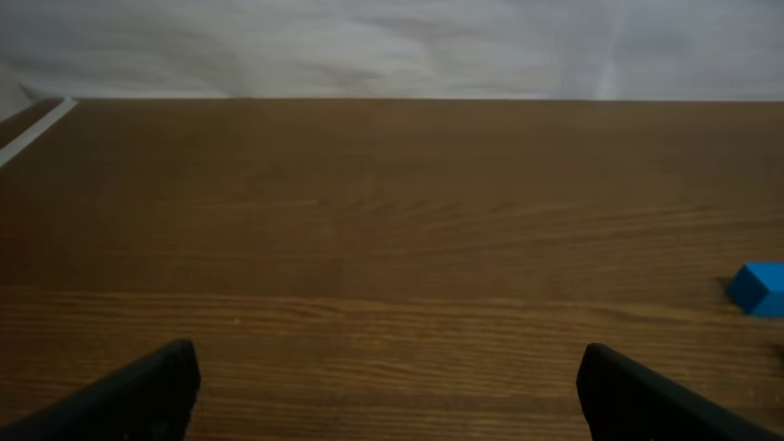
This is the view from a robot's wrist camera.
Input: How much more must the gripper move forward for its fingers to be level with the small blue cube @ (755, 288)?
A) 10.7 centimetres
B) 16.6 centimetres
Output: B
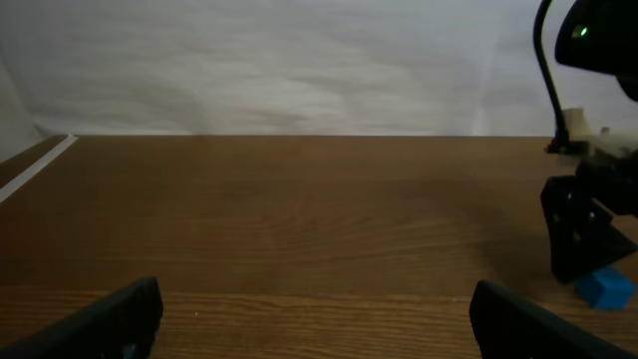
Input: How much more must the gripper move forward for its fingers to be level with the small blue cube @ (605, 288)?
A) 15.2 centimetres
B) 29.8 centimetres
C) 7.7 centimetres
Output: A
